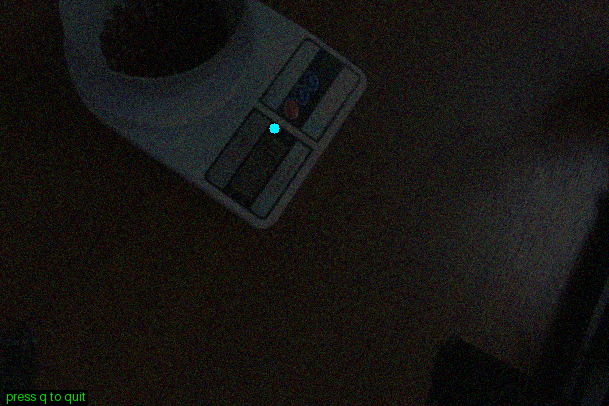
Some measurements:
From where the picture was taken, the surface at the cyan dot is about 32cm away.
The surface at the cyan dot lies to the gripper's right.
